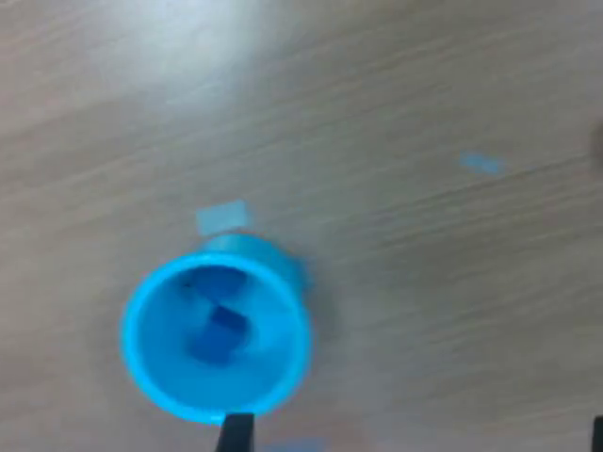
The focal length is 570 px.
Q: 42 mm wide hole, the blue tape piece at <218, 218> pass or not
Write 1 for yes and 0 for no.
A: 1
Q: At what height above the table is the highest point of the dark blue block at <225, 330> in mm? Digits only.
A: 24
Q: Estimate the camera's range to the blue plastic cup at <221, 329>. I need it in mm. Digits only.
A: 362
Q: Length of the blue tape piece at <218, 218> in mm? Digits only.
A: 33
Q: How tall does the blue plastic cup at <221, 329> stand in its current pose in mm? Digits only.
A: 75
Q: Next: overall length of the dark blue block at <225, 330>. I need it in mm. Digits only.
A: 37
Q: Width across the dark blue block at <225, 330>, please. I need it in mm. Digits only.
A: 26
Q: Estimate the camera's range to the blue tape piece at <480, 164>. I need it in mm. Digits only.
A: 349
